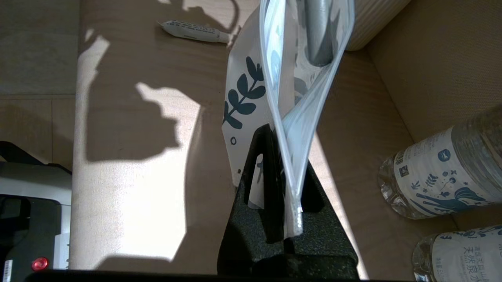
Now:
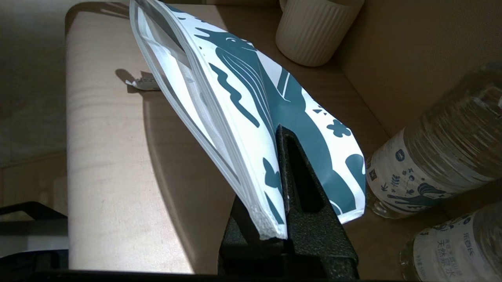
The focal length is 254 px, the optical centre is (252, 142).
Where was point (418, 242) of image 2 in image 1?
[439, 245]
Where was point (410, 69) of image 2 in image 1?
[453, 71]
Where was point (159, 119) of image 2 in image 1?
[188, 71]
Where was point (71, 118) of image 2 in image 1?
[86, 50]
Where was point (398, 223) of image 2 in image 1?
[413, 223]
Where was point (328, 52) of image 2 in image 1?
[367, 38]
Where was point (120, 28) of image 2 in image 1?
out of view
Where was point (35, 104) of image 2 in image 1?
[16, 36]
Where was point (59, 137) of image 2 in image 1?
[41, 78]
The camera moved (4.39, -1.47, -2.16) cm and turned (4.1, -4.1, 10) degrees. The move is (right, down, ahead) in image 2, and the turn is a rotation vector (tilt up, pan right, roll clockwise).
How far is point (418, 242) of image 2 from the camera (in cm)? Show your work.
Same point in image 1: (439, 245)
Lens distortion: small
Without the rotation = (439, 245) rotated by (-4.1, 4.1, -10) degrees = (493, 235)
Shift in x = 493 - 418 = 75 px
Pixels from centre = 493 - 252 = 241 px
Depth = (focal length * move right - pixels from centre * move ahead) / shift = (254 * 4.39 - 241 * (-2.16)) / 75 = (1115.06 - (-520.56)) / 75 = 1635.62 / 75 = 21.8 cm
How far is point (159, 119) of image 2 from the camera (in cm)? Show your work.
Same point in image 1: (188, 71)
Lens distortion: small
Without the rotation = (188, 71) rotated by (-4.1, 4.1, -10) degrees = (198, 101)
Shift in x = 198 - 159 = 39 px
Pixels from centre = 198 - 252 = -54 px
Depth = (focal length * move right - pixels from centre * move ahead) / shift = (254 * 4.39 - (-54) * (-2.16)) / 39 = (1115.06 - 116.64) / 39 = 998.42 / 39 = 25.6 cm
